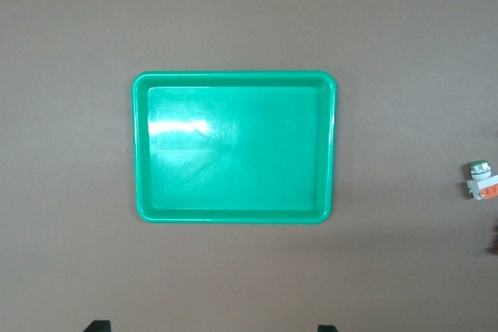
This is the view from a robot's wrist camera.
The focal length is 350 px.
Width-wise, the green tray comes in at 33.8 centimetres.
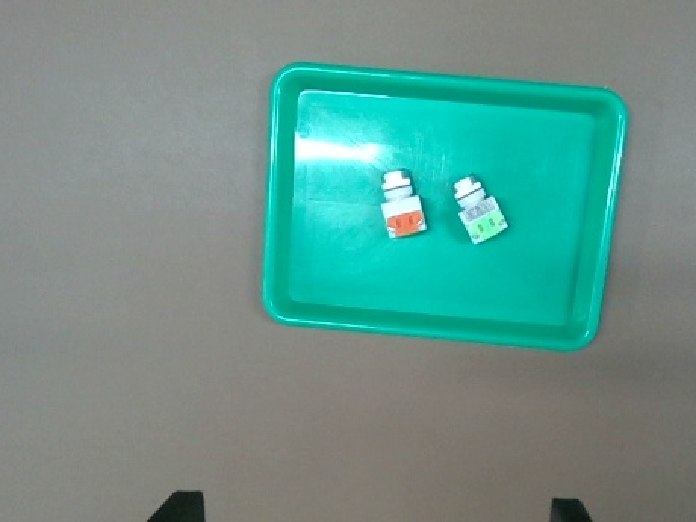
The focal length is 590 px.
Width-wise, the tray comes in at 33.8 centimetres.
